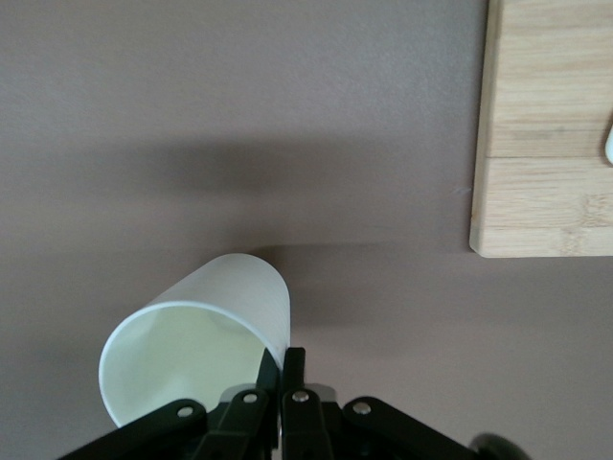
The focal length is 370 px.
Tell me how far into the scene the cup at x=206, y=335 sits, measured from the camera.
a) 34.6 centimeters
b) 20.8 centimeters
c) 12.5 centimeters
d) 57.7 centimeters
b)
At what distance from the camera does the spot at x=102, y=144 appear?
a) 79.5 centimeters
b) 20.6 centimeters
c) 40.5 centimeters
b)
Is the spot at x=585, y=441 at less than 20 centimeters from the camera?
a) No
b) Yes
a)
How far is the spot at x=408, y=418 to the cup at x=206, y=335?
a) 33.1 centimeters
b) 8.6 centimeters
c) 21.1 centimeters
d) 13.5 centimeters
d)
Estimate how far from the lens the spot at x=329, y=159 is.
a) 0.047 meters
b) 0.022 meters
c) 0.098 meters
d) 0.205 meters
d)
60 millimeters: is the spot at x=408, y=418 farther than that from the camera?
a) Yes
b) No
a)
